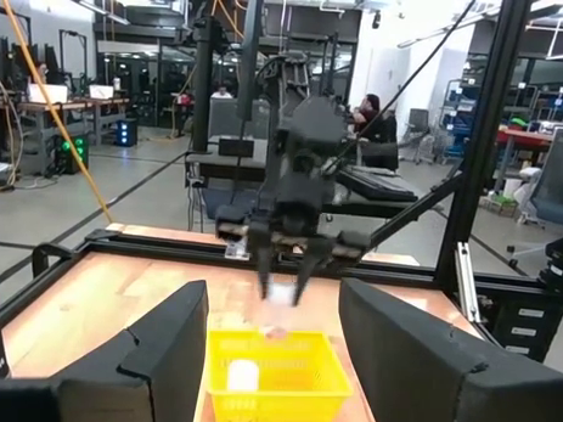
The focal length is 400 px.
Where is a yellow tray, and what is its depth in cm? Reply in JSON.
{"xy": [300, 395], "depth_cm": 39.4}
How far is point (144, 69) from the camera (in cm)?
551.4
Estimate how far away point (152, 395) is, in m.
0.059
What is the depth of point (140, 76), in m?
5.530
